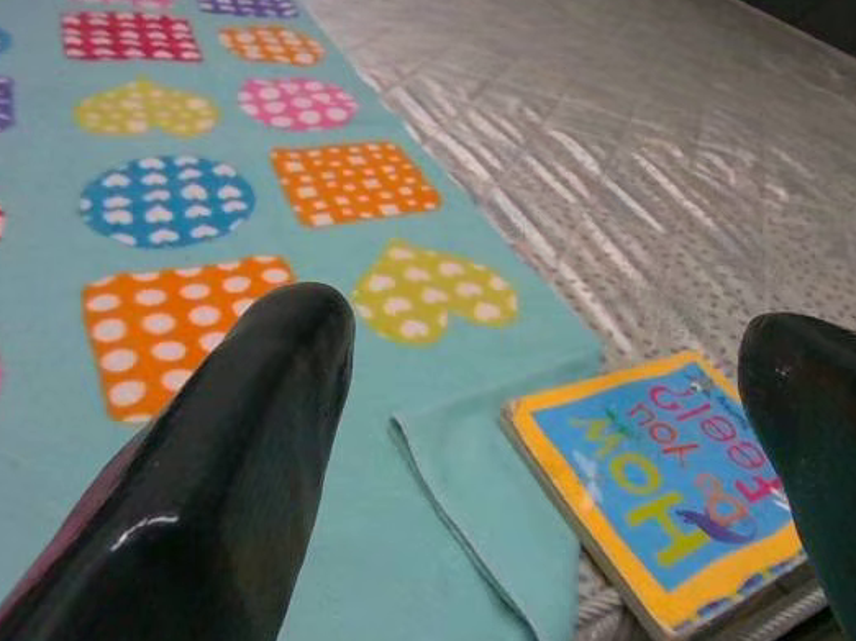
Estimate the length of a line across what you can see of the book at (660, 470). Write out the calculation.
Actual size ≈ 16.5 cm
Edges: (598, 377), (746, 598)
Size in pixels = √((746 − 598)² + (598 − 377)²) = 266 px
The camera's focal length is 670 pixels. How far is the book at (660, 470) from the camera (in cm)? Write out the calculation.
Depth = focal length × actual size ÷ size in pixels = 670 × 16.5 ÷ 266 = 41.6 cm
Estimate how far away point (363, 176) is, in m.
0.636
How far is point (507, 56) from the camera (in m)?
0.995
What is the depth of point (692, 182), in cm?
78.6
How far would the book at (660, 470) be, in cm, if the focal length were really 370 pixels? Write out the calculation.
Depth = focal length × actual size ÷ size in pixels = 370 × 16.5 ÷ 266 = 23.0 cm
